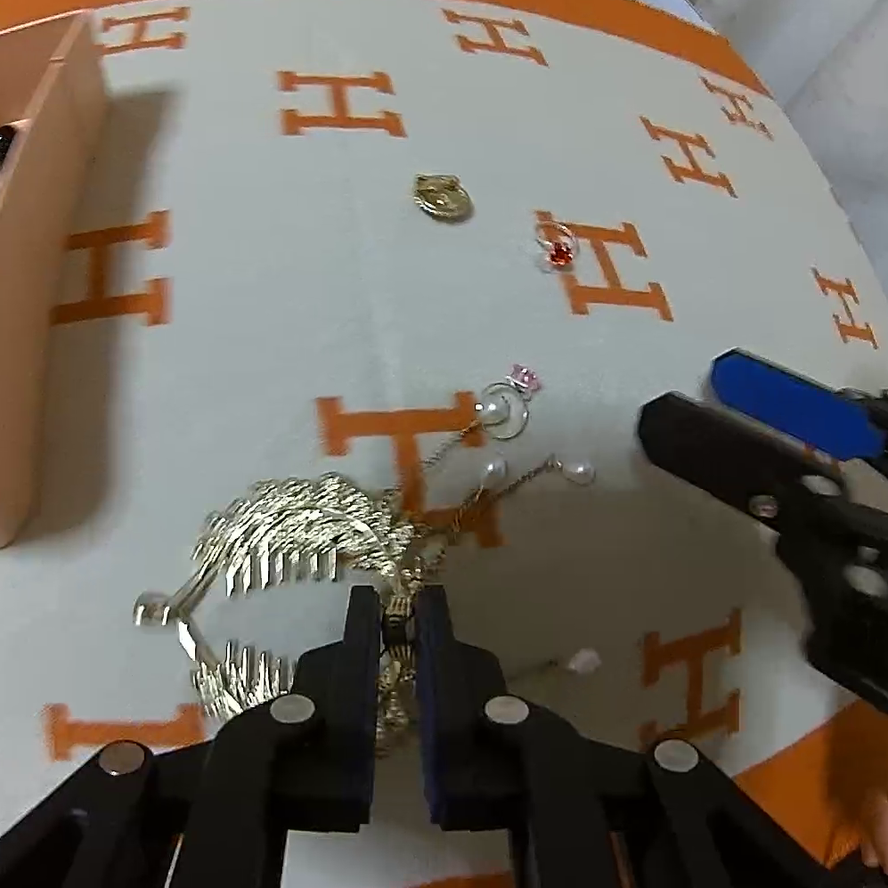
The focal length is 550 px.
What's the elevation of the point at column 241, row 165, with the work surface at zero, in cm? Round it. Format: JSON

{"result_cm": 0}

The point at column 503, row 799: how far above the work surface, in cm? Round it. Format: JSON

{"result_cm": 7}

